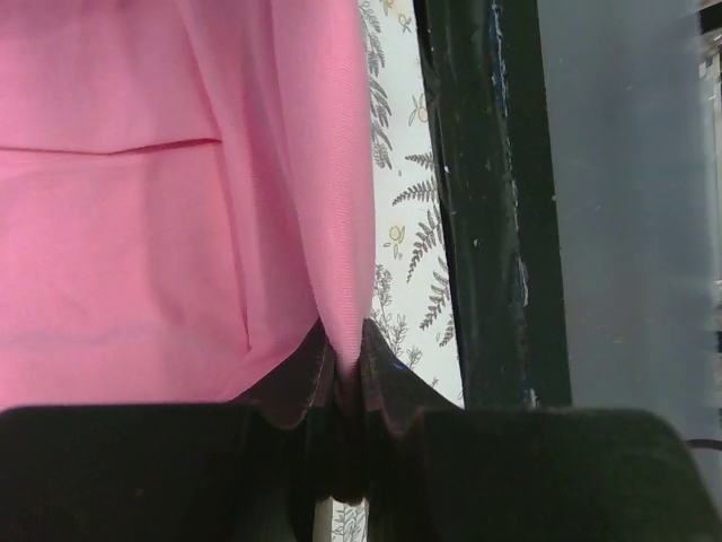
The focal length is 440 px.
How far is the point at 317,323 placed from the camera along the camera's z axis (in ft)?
0.45

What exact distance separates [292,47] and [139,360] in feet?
0.38

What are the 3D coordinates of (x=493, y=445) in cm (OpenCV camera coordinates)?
(1.0, 1.2, 3.2)

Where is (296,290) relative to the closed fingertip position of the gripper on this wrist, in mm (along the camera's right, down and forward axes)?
(-20, -12, 18)

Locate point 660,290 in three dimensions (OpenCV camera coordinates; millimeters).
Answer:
(332, 17, 471)

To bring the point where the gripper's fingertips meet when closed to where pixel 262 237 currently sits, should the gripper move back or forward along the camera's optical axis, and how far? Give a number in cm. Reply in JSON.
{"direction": "forward", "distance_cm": 1.9}

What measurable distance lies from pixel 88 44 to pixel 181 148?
44mm

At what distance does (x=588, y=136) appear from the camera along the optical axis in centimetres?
37.3

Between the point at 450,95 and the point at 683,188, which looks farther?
the point at 683,188

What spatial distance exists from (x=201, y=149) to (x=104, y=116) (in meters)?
0.03

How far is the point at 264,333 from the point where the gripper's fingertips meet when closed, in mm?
41

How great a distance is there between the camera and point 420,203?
253 mm

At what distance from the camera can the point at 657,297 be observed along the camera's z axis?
0.46 metres

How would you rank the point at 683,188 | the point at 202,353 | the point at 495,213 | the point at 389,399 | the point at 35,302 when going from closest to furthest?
the point at 389,399, the point at 35,302, the point at 202,353, the point at 495,213, the point at 683,188

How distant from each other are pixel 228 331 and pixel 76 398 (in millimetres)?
55

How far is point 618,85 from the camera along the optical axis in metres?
0.41

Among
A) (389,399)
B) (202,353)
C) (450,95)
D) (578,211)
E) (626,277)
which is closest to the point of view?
(389,399)

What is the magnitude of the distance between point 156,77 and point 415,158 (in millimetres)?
141

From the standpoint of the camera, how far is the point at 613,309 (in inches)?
15.82

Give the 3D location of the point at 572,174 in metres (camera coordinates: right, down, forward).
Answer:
(0.179, -0.081, 0.356)

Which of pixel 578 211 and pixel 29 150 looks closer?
pixel 29 150

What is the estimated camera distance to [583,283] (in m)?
0.37

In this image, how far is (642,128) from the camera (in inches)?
17.37

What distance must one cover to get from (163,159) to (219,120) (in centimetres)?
2.6

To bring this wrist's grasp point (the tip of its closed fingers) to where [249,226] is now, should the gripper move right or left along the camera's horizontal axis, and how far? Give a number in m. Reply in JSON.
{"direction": "left", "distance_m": 0.038}

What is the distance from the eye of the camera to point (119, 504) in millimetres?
29
